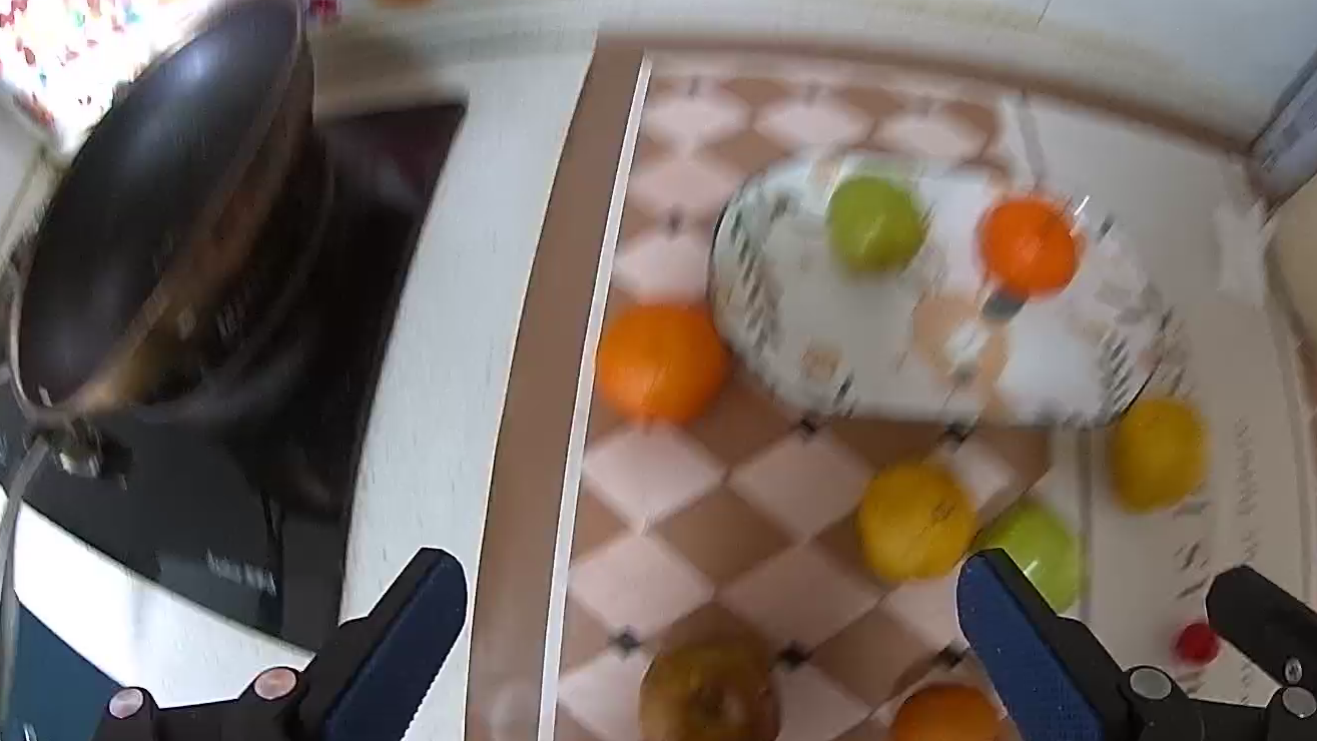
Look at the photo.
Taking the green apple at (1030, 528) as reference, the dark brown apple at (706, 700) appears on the left side in the photo.
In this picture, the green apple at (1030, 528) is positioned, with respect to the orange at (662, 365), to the right.
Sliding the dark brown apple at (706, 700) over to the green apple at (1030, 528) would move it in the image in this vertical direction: up.
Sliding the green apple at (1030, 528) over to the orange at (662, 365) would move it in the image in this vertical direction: up.
